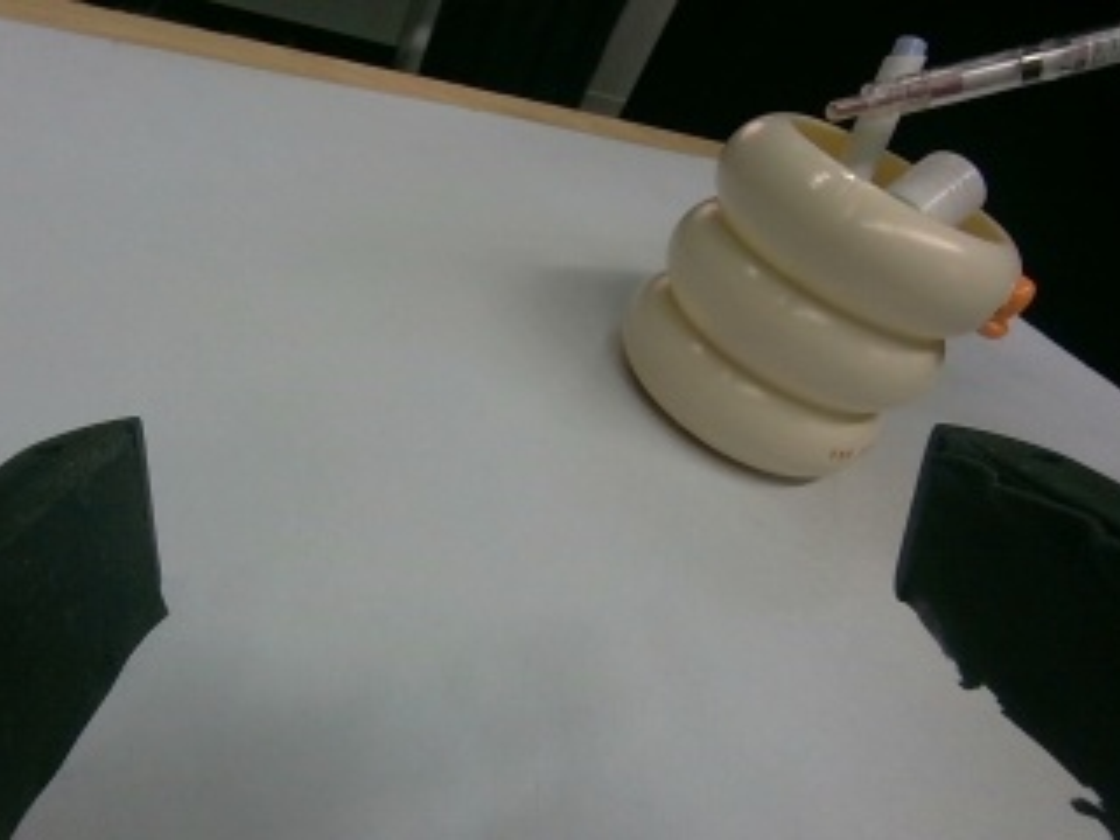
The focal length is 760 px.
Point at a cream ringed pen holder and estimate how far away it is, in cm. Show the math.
Pixel: (813, 295)
Edges: (683, 220), (930, 385)
Size in the image = √((930 - 683)² + (385 - 220)²) = 297 px
Actual size ≈ 9.7 cm
Depth = focal length · actual size / size in the image = 760 · 9.7 / 297 = 24.8 cm
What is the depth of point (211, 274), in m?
0.241
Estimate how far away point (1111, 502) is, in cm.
6.2
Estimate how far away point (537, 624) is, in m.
0.185
